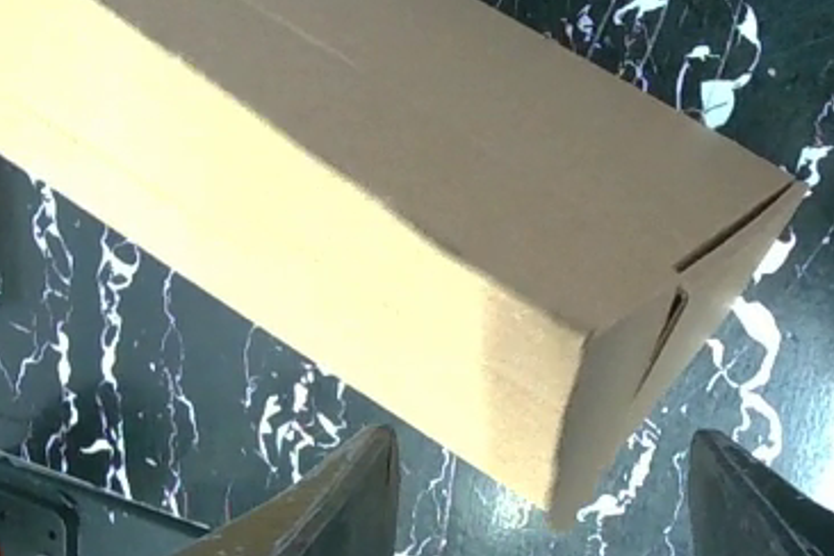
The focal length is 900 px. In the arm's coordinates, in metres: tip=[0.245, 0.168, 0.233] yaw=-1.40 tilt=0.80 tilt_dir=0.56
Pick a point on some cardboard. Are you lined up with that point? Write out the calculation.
Cardboard: pixel (443, 206)
Going straight down, the gripper lands at: (592, 410)
Offset right in the image ≈ -0.032 m
Offset up in the image ≈ 0.039 m
Image right, in the arm's axes = (cos(yaw), sin(yaw)) = (cos(-1.40), sin(-1.40)) = (0.170, -0.985)
Image up, in the arm's axes = (-sin(yaw), cos(yaw)) = (0.985, 0.170)
Move = offset right × image right + offset up × image up = -0.032 × (0.170, -0.985) + 0.039 × (0.985, 0.170) = (0.033, 0.038) m
New position = tip + move = (0.245, 0.168) + (0.033, 0.038) = (0.278, 0.206) m
Distance to move = √(0.033² + 0.038²) = 0.050 m
Lined up (within 0.02 m)? 0.050 ≥ 0.02, so no
